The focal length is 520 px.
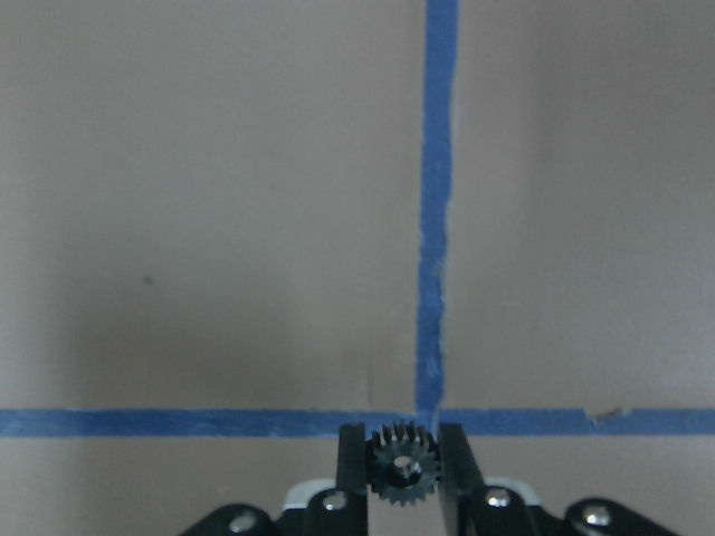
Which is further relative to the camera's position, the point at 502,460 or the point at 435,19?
the point at 502,460

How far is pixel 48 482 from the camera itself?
0.18m

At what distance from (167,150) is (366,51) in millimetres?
69

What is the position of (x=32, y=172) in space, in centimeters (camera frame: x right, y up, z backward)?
(-10.3, 3.0, -16.1)

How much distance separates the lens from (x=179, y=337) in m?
0.17

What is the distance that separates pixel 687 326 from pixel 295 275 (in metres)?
0.14

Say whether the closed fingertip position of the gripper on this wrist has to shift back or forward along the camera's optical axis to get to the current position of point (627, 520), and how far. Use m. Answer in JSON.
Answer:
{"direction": "back", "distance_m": 0.057}

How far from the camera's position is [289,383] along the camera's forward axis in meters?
0.17

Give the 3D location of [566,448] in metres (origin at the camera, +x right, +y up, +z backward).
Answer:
(0.072, -0.064, -0.181)

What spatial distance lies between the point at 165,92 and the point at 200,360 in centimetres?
8.6

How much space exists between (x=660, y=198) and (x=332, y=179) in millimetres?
108

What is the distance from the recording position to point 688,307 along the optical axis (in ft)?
0.57

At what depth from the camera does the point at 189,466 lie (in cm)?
17.8

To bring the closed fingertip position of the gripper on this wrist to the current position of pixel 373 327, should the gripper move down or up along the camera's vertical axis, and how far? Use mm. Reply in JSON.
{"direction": "up", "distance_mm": 38}

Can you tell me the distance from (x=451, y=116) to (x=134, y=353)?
0.13 metres

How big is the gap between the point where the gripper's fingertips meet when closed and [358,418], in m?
0.02

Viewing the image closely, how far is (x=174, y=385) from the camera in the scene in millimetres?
173

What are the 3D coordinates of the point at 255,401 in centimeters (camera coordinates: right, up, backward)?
(-3.6, -4.6, -17.5)

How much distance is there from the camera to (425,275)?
17.1 cm

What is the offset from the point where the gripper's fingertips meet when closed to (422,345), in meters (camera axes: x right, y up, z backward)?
(0.009, 0.032, -0.014)

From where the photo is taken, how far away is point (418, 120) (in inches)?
6.42

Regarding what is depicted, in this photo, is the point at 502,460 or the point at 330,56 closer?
the point at 330,56

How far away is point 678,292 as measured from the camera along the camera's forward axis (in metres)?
0.17

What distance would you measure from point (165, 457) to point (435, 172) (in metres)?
0.13
